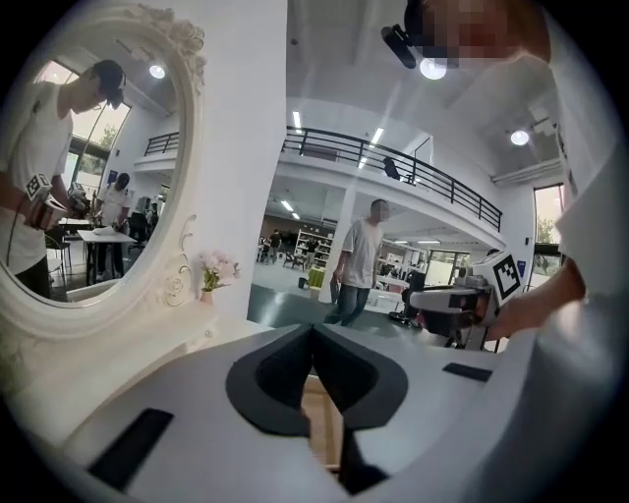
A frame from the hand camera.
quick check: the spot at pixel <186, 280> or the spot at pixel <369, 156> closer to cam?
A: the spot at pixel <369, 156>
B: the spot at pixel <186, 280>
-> B
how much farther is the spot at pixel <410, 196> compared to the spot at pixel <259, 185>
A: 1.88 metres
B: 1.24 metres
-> A
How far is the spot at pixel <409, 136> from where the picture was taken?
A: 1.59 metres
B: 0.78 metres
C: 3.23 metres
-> C
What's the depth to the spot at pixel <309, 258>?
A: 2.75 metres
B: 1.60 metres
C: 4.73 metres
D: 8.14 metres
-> C
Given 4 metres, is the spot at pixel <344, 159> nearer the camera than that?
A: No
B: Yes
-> B
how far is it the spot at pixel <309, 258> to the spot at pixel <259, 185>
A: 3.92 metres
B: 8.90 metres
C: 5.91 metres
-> A
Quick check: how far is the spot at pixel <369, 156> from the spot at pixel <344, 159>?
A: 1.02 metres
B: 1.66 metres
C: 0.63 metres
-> C
